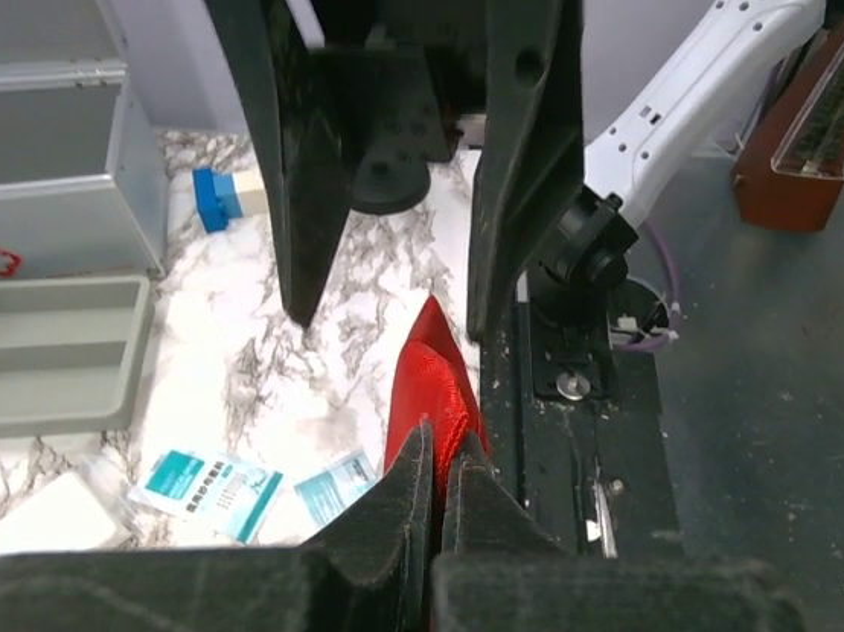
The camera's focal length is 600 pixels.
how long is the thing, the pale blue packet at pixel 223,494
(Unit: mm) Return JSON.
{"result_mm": 97}

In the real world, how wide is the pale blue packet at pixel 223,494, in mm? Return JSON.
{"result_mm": 54}

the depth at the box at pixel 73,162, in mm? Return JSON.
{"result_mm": 510}

